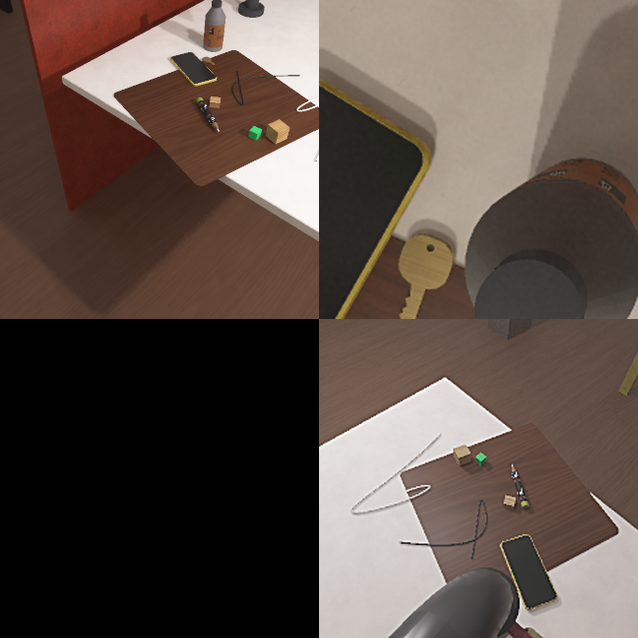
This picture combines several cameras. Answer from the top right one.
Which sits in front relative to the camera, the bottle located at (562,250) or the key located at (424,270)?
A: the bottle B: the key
A
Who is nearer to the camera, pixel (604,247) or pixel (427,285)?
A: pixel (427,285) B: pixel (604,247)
B
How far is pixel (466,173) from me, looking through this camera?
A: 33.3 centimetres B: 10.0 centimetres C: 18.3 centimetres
A
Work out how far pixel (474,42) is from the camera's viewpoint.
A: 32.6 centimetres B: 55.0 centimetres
A
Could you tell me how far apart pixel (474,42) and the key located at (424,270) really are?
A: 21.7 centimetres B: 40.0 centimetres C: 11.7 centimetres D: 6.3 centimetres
C
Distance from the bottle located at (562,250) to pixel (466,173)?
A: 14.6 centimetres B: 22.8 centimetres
A
